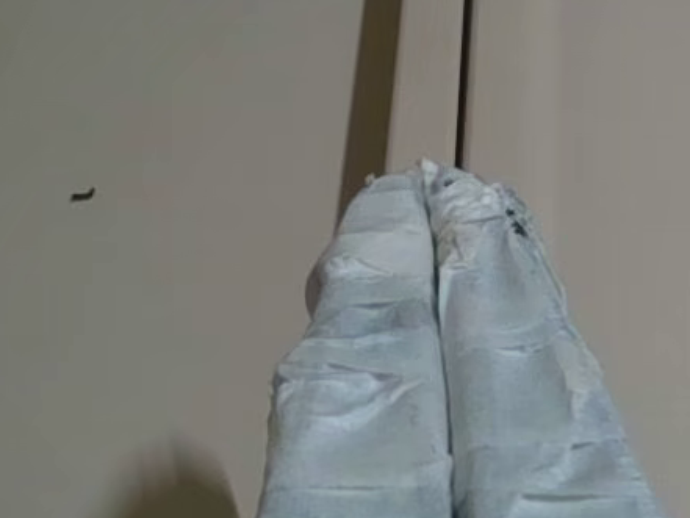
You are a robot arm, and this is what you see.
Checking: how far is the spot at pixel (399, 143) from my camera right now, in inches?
It's roughly 9.7 in from the lens.
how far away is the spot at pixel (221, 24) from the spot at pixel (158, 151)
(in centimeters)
It's about 4.4 cm.
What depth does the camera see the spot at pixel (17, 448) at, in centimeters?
That's 21.5 cm.
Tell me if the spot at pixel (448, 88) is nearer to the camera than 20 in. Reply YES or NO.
YES.
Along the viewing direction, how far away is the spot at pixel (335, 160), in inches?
Its depth is about 9.9 in.
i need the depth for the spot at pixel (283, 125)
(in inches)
That's 10.1 in.
